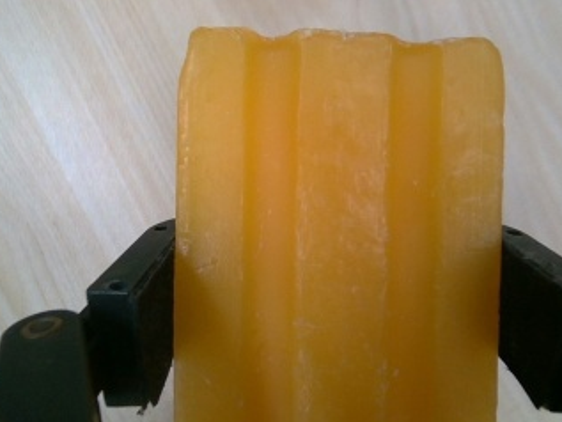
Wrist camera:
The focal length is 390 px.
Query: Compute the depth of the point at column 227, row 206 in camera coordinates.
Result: 7.5 centimeters
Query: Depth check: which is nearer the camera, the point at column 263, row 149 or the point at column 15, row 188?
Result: the point at column 263, row 149
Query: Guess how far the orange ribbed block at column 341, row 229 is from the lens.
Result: 7.4 centimeters
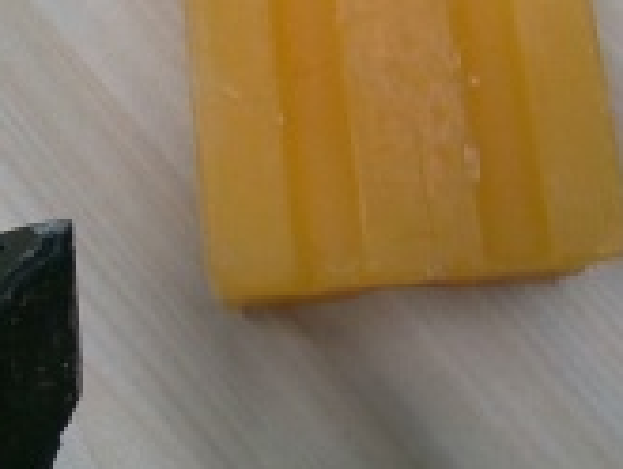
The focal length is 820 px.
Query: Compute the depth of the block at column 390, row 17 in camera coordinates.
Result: 13.8 centimeters
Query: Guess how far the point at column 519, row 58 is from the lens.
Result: 13.8 centimeters
